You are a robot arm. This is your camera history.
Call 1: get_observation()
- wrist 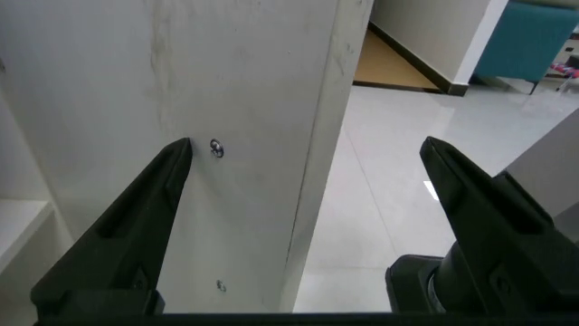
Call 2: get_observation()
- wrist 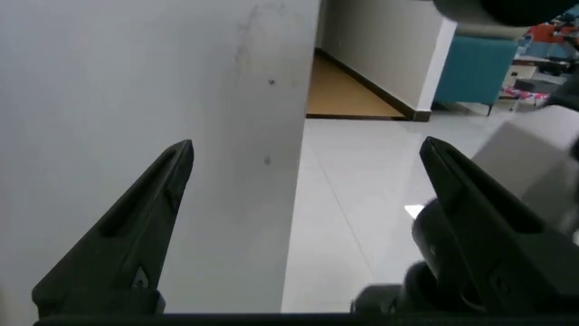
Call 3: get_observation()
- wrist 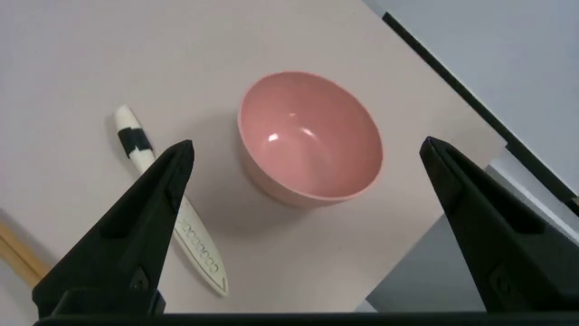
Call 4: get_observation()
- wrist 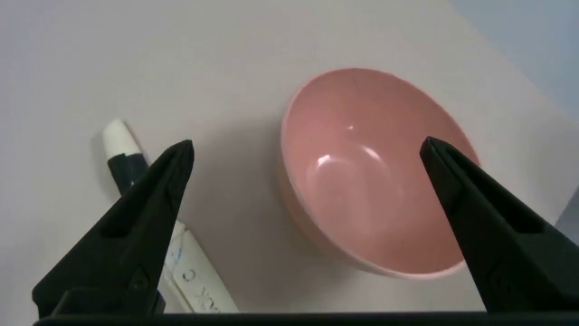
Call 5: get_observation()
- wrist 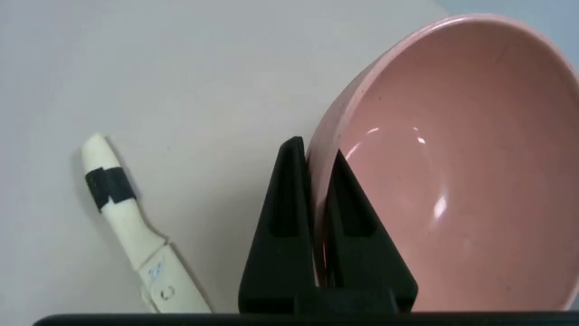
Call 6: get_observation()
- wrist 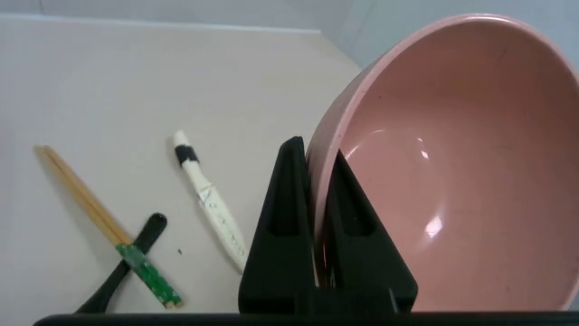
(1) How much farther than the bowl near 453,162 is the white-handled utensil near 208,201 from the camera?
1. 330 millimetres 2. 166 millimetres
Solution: 2. 166 millimetres
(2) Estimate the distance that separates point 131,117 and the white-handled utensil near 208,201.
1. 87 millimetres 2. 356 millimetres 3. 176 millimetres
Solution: 3. 176 millimetres
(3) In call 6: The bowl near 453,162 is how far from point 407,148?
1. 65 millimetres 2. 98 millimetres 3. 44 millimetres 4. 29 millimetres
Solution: 4. 29 millimetres
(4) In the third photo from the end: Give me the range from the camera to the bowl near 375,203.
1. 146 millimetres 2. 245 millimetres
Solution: 2. 245 millimetres
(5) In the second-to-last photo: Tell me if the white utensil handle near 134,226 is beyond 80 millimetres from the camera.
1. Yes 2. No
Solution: 1. Yes
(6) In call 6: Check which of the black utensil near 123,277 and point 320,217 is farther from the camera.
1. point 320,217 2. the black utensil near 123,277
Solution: 2. the black utensil near 123,277
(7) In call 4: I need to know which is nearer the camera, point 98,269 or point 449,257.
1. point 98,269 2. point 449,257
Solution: 1. point 98,269
